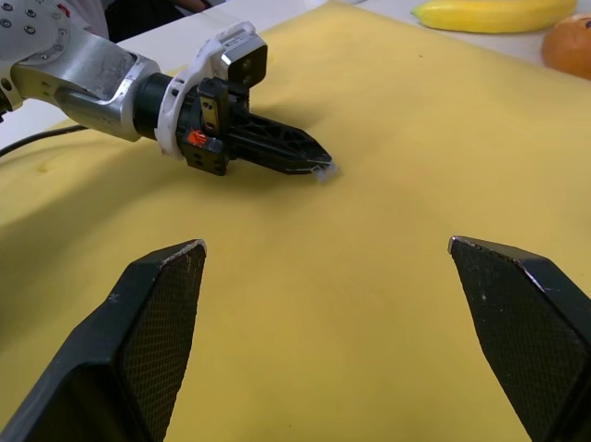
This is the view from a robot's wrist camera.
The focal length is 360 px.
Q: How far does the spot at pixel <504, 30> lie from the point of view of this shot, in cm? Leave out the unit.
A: 46.0
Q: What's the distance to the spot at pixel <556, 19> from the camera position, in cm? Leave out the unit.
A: 45.8
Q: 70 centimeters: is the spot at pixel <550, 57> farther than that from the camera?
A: no
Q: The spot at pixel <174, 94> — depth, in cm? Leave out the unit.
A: 24.5
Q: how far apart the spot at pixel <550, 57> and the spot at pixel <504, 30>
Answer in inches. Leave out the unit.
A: 3.9
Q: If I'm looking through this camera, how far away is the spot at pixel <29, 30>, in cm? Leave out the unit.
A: 23.2
